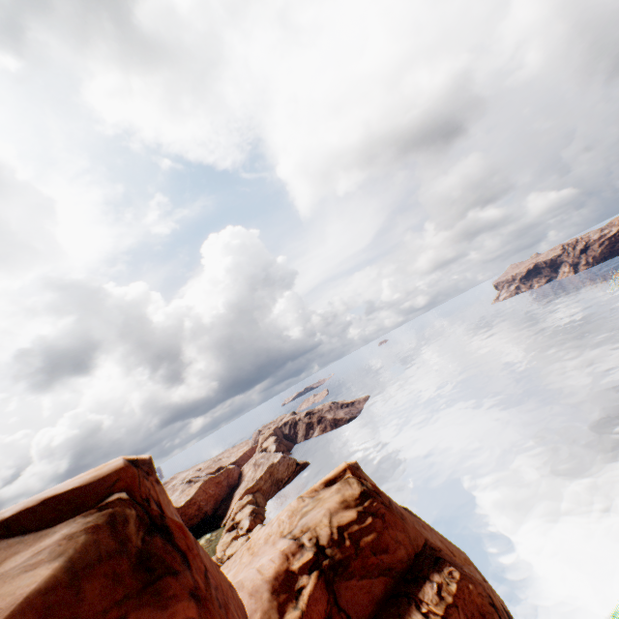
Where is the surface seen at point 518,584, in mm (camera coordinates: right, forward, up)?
(19811, 29281, -26033)

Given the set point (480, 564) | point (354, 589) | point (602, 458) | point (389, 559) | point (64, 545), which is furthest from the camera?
point (602, 458)

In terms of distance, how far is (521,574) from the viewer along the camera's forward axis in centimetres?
3008

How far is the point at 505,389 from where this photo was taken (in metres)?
71.0

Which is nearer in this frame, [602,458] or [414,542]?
[414,542]

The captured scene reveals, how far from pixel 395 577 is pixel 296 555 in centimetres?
545

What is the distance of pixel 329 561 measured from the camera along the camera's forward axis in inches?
633

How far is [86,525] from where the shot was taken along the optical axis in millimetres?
5742

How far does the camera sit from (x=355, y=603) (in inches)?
602

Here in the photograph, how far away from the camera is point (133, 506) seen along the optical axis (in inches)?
253

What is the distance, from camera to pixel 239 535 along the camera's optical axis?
6581cm

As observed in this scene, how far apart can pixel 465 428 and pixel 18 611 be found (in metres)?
72.0

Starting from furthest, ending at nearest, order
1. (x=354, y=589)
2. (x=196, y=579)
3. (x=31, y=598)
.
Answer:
(x=354, y=589), (x=196, y=579), (x=31, y=598)

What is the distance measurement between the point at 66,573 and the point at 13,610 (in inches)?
27.0

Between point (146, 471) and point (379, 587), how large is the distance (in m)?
14.8

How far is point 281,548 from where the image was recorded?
17.5 meters

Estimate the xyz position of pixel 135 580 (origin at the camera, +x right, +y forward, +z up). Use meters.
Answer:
(-2.86, 5.10, -4.47)

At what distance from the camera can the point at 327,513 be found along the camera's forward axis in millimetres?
19406

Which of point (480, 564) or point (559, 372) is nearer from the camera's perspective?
point (480, 564)

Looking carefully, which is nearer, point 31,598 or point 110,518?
point 31,598

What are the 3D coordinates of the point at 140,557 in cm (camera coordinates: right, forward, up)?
(-298, 546, -438)

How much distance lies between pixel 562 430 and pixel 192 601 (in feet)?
195

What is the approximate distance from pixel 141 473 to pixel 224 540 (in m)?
71.8
